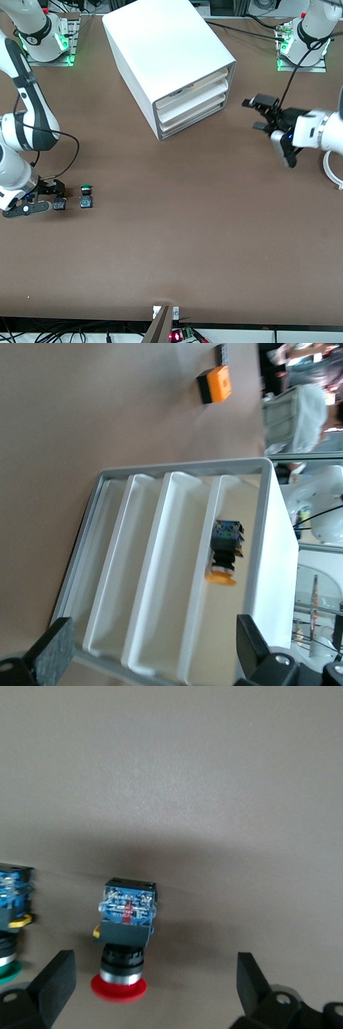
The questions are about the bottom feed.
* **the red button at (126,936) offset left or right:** 2.2 centimeters left
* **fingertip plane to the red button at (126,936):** 1.6 centimeters
